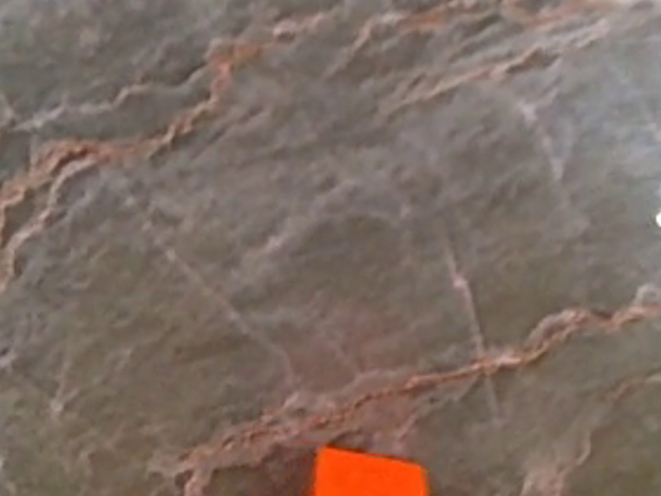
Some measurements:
<question>Quick one: depth of the point at (291, 256)?</question>
<answer>About 0.075 metres</answer>
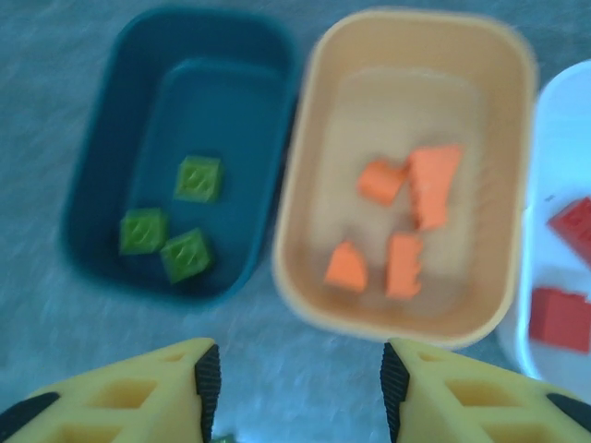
<question>Quick one: depth of the point at (158, 311)?</question>
<answer>About 0.330 metres</answer>
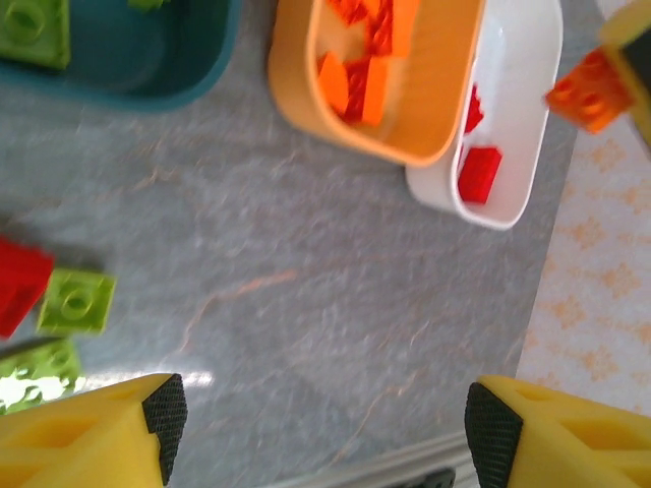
<question>Quick one: depth of the point at (345, 120)?</question>
<answer>About 0.317 metres</answer>
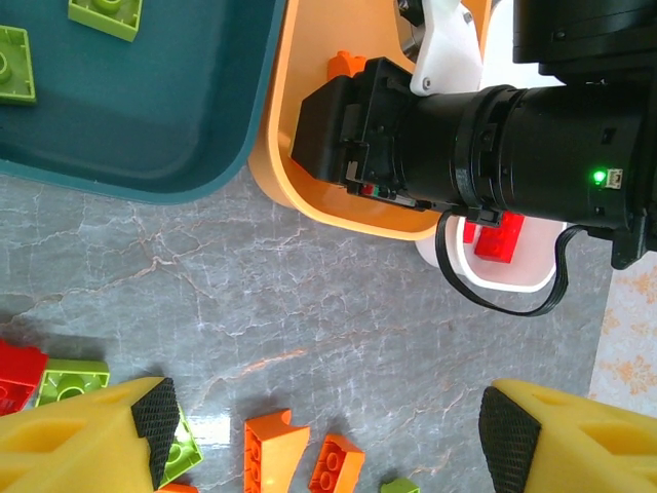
<question>Quick one: depth of the point at (25, 93)?</question>
<answer>About 0.195 metres</answer>
